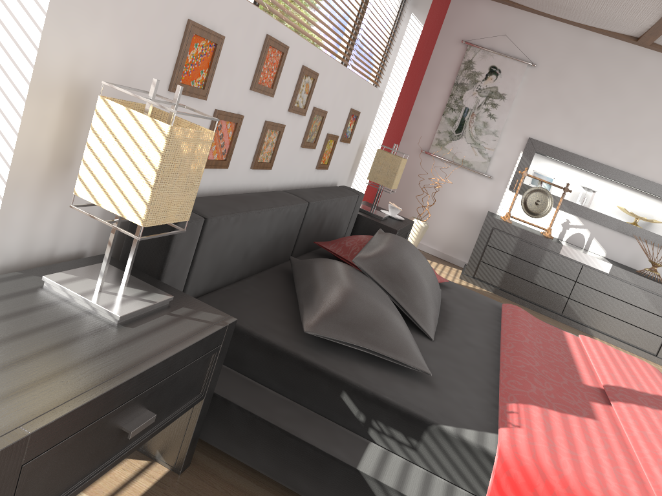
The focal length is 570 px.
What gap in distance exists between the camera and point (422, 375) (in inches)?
71.7

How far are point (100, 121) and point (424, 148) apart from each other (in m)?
4.66

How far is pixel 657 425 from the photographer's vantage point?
6.59 ft

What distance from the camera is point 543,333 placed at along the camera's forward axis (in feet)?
9.10

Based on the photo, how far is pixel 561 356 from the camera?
2.50m

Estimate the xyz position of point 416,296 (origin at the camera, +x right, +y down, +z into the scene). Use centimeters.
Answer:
(33, 19, 223)

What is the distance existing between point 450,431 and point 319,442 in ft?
1.17

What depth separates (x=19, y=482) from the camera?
2.71 feet

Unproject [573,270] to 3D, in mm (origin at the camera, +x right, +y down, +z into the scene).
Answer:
(2012, 185, 4765)

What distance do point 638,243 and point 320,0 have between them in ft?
12.0

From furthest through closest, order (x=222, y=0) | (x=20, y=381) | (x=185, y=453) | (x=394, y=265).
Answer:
(x=394, y=265)
(x=222, y=0)
(x=185, y=453)
(x=20, y=381)

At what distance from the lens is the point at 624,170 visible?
5.07m

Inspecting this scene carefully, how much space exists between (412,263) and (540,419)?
2.73ft

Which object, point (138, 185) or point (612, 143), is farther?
point (612, 143)

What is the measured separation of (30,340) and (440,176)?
191 inches

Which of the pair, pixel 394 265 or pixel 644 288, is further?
pixel 644 288

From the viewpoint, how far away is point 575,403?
199 centimetres

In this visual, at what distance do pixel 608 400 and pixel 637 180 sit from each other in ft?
11.5

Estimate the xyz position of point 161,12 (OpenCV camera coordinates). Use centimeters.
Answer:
(-41, -58, 141)

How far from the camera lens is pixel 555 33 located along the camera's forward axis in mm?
5097

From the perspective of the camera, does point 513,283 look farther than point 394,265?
Yes

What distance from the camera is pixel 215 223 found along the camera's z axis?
172 cm

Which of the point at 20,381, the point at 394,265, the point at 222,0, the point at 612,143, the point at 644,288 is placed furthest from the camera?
the point at 612,143
